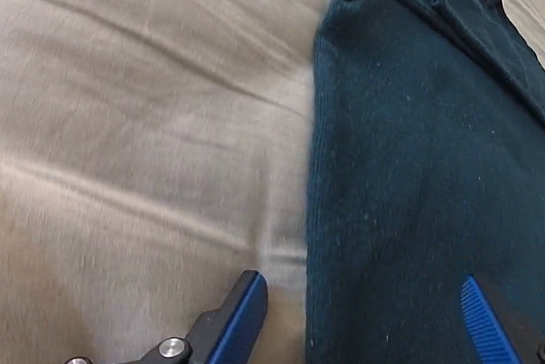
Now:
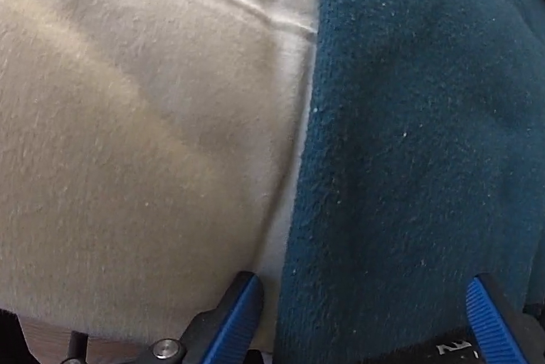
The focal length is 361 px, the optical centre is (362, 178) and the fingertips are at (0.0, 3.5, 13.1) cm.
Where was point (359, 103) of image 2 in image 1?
[348, 320]
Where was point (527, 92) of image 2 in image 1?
[511, 242]
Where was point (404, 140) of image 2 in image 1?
[387, 342]
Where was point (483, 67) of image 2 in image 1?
[466, 237]
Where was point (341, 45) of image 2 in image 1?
[329, 276]
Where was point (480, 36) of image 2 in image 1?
[464, 205]
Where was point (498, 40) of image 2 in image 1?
[483, 201]
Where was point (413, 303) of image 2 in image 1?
out of view
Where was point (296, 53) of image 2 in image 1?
[285, 282]
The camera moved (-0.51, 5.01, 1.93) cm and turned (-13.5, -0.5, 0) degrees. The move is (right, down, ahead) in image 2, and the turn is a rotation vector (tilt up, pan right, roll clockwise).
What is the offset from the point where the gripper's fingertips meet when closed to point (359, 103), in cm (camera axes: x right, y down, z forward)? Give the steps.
In image 1: (348, 320)
Lens distortion: too large to triangulate
Depth by eye ≈ 12.4 cm
Right of the camera = (x - centre x) × depth / focal length = (359 - 362) × 12.4 / 361 = -0.1 cm
Down from the camera = (y - centre y) × depth / focal length = (103 - 178) × 12.4 / 361 = -2.6 cm
Offset = (right, down, depth) - fingertips = (-0.1, -2.6, 12.4) - (0.0, 3.5, 13.1) = (-0.1, -6.1, -0.7) cm
Would the fingertips close on that exact spot? no
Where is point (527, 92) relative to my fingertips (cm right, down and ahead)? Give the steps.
In image 1: (511, 242)
Lens distortion: too large to triangulate
Depth by eye ≈ 23.7 cm
Right of the camera ≈ 12.0 cm
Down from the camera ≈ -6.3 cm
Offset = (right, down, depth) - fingertips = (12.0, -6.3, 23.7) - (0.0, 3.5, 13.1) = (12.0, -9.8, 10.6) cm
Would the fingertips close on that exact spot? no
